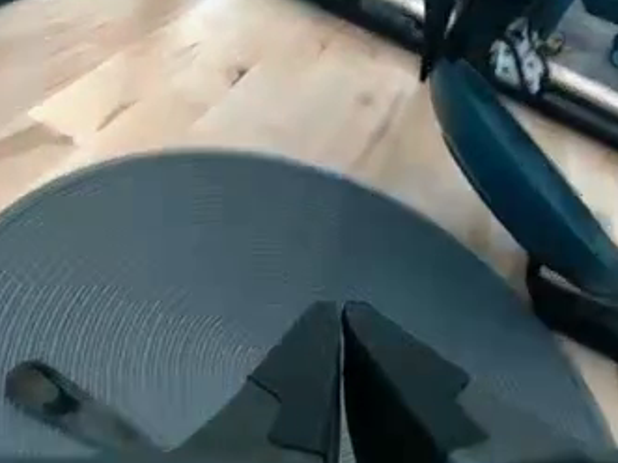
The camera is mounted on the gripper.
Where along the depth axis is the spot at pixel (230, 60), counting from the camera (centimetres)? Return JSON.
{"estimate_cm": 51.9}
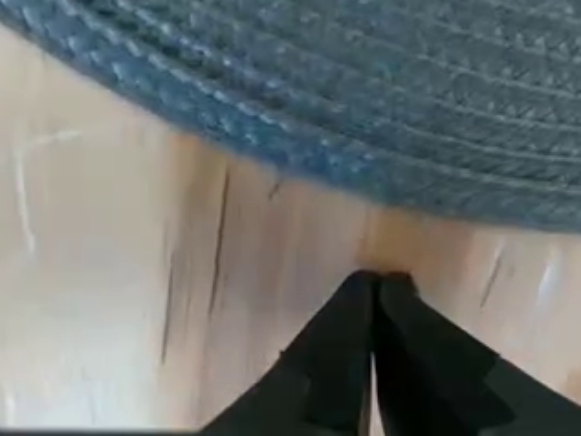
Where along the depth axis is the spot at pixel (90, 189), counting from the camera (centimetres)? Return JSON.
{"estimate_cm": 9.4}
